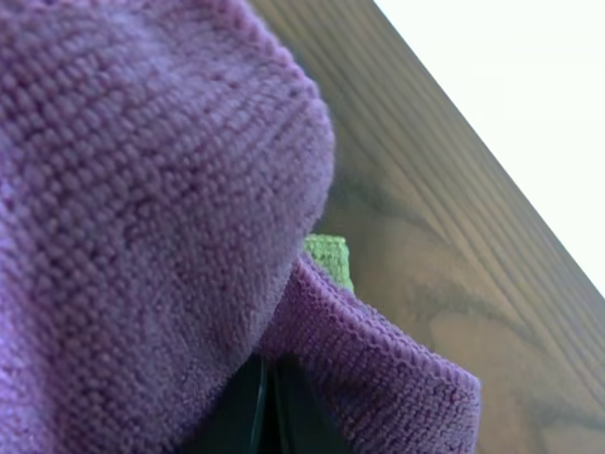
What depth does the camera see pixel (502, 290) at (cm)?
23.5
i need the depth for pixel (516, 198)
In cm, please.
24.7
Compare the depth of pixel (439, 233) and pixel (596, 266); which is closer to the camera?
pixel (439, 233)
Quick one: depth of pixel (538, 356) (cm)?
25.0
Check: pixel (482, 262) nearer than 30 cm to camera? Write 1 for yes and 0 for no.
1
Find the distance between pixel (482, 262) and pixel (538, 356). In cm, please.
7.4
